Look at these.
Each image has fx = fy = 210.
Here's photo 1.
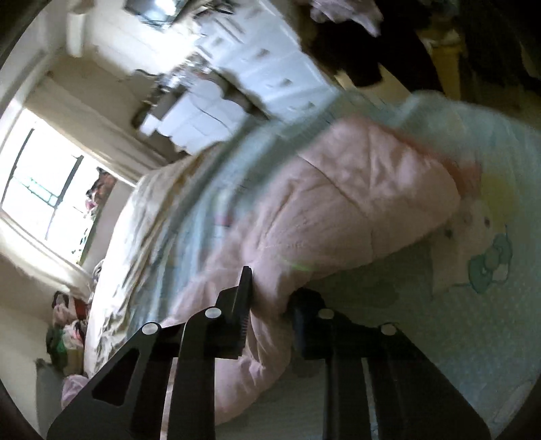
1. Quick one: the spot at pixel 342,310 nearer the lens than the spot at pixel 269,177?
Yes
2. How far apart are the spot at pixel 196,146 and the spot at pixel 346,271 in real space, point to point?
Roughly 191.9 centimetres
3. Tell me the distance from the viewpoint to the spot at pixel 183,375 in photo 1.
Roughly 4.5 centimetres
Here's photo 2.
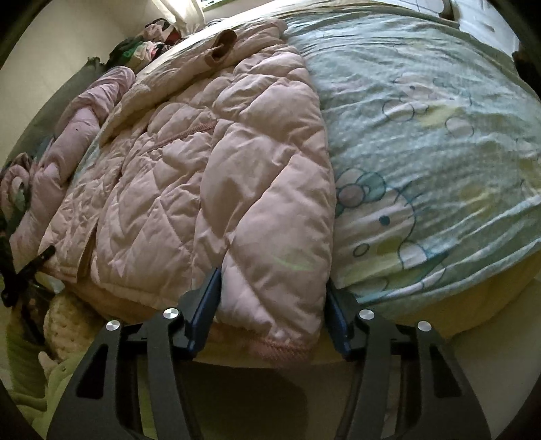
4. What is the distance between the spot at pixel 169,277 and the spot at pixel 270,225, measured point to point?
Roughly 7.8 centimetres
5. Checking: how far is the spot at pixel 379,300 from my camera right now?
Roughly 9.2 centimetres
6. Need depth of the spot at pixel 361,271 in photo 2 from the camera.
Roughly 10.3 centimetres
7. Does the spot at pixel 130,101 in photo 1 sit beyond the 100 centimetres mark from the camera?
Yes
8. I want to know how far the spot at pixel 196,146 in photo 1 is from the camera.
Roughly 176.0 centimetres
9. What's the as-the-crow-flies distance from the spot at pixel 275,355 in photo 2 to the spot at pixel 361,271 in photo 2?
Roughly 6.3 centimetres
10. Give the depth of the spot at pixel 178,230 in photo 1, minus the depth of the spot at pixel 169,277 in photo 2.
24.8 centimetres
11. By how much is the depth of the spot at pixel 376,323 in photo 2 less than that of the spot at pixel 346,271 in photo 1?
7.9 centimetres
